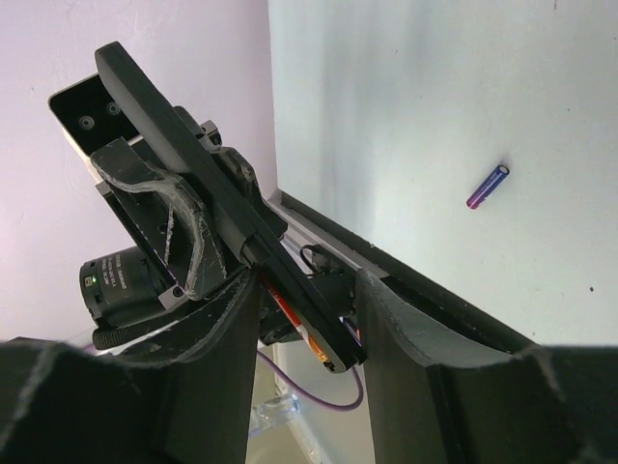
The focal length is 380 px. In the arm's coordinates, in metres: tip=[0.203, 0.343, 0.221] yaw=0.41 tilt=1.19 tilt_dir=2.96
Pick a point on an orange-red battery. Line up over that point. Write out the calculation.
Orange-red battery: pixel (289, 307)
Spot straight below the gripper: (607, 211)
Offset right in the picture ≈ 0.011 m (as if seen from straight overhead; perspective puts the point's pixel left of the landing spot)
Offset up in the picture ≈ -0.005 m
Picture right, in the arm's axes = (cos(yaw), sin(yaw)) = (cos(0.41), sin(0.41)) = (0.917, 0.399)
Picture up, in the arm's axes = (-sin(yaw), cos(yaw)) = (-0.399, 0.917)
Move = offset right × picture right + offset up × picture up = 0.011 × (0.917, 0.399) + (-0.005) × (-0.399, 0.917) = (0.012, 0.000) m
Target = tip + move = (0.203, 0.343) + (0.012, 0.000) = (0.215, 0.343) m
Length of the move = √(0.012² + 0.000²) = 0.012 m
Lined up before moving (within 0.02 m)? 0.012 < 0.02, so yes
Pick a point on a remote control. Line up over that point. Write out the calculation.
Remote control: pixel (183, 146)
Spot straight below the gripper: (607, 211)
Offset right in the picture ≈ -0.018 m
Offset up in the picture ≈ 0.051 m
Picture right, in the arm's axes = (cos(yaw), sin(yaw)) = (cos(0.41), sin(0.41)) = (0.917, 0.399)
Picture up, in the arm's axes = (-sin(yaw), cos(yaw)) = (-0.399, 0.917)
Move = offset right × picture right + offset up × picture up = -0.018 × (0.917, 0.399) + 0.051 × (-0.399, 0.917) = (-0.037, 0.040) m
Target = tip + move = (0.203, 0.343) + (-0.037, 0.040) = (0.166, 0.383) m
Length of the move = √((-0.037)² + 0.040²) = 0.054 m
Lined up before moving (within 0.02 m)? 0.054 ≥ 0.02, so no
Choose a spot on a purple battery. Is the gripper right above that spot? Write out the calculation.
Purple battery: pixel (488, 187)
Spot straight below the gripper: (607, 211)
Offset right in the picture ≈ -0.081 m
Offset up in the picture ≈ 0.000 m
Picture right, in the arm's axes = (cos(yaw), sin(yaw)) = (cos(0.41), sin(0.41)) = (0.917, 0.399)
Picture up, in the arm's axes = (-sin(yaw), cos(yaw)) = (-0.399, 0.917)
Move = offset right × picture right + offset up × picture up = -0.081 × (0.917, 0.399) + 0.000 × (-0.399, 0.917) = (-0.074, -0.032) m
Target = tip + move = (0.203, 0.343) + (-0.074, -0.032) = (0.129, 0.311) m
Length of the move = √((-0.074)² + (-0.032)²) = 0.081 m
Lined up (within 0.02 m)? 0.081 ≥ 0.02, so no
